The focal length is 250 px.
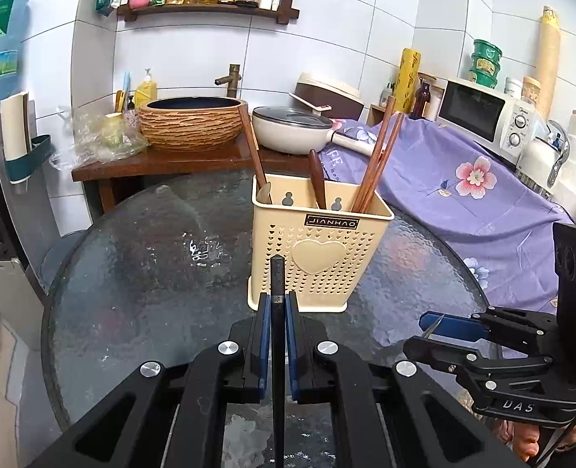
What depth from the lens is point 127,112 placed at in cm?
76.0

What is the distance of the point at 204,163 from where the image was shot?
690 mm

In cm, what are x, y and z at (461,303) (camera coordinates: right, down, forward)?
(31.9, 12.7, 37.1)

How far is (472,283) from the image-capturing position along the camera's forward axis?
422 millimetres

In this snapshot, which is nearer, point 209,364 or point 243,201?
point 209,364

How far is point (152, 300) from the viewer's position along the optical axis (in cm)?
29.3

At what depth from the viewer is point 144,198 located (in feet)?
1.599

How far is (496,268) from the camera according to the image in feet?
1.859

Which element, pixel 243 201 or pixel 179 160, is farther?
pixel 179 160

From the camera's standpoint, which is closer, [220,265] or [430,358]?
[430,358]

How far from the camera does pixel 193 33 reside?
2.506 feet

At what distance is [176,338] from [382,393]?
262 millimetres

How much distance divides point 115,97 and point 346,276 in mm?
1163

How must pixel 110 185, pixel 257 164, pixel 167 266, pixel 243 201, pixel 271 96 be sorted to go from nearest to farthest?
1. pixel 257 164
2. pixel 167 266
3. pixel 243 201
4. pixel 110 185
5. pixel 271 96

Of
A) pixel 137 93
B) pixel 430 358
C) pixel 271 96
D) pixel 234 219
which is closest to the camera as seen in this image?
pixel 430 358

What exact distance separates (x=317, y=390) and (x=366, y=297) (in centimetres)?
32.1

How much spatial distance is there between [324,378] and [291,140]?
76.9 cm

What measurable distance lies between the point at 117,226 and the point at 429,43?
1.548 metres

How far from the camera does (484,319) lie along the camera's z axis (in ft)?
0.478

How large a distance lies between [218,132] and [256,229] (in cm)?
59.1

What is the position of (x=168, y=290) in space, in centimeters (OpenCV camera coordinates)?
(-16.2, 7.7, 31.2)

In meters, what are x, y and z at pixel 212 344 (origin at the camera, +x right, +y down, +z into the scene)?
(-0.086, 0.127, 0.263)

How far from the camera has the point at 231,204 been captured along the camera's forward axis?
0.519 metres
